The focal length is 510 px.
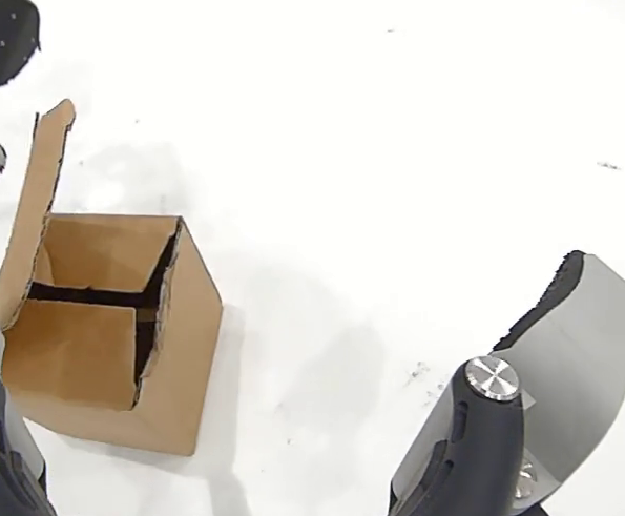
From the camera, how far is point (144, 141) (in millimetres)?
348

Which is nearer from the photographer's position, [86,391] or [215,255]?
[86,391]

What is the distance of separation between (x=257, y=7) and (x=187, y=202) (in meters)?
0.203

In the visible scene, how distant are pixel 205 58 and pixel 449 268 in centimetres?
25.2

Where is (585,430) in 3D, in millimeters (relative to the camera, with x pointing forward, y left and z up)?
(79, -39, -26)

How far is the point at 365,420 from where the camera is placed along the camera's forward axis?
0.243 metres

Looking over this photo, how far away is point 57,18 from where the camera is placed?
443mm

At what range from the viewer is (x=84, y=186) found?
13.02 inches

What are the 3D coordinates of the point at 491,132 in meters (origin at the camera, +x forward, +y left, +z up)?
(0.323, -0.105, 0.074)

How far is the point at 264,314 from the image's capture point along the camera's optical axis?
273mm

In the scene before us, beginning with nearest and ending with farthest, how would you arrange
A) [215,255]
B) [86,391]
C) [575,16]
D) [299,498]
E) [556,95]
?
[86,391], [299,498], [215,255], [556,95], [575,16]

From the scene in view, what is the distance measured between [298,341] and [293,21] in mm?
268

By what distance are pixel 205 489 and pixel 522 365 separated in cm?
19.3

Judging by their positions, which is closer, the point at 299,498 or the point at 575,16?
the point at 299,498

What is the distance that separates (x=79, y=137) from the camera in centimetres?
35.7

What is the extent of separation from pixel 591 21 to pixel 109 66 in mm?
368

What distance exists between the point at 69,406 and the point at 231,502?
0.089m

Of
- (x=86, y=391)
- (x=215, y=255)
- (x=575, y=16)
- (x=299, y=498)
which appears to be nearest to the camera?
(x=86, y=391)

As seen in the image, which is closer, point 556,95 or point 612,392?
point 612,392

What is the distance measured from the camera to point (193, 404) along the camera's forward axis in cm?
23.5

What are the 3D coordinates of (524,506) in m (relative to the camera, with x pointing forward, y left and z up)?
(0.084, -0.032, -0.039)

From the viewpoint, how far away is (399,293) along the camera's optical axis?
27.4 centimetres

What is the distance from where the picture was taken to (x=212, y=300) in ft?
0.830
